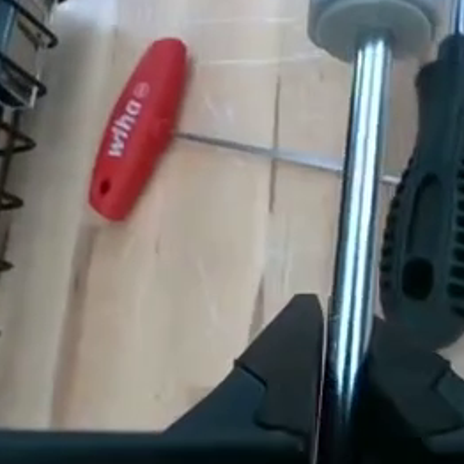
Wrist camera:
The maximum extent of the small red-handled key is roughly 3.0 in.
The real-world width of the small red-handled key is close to 1.1 in.
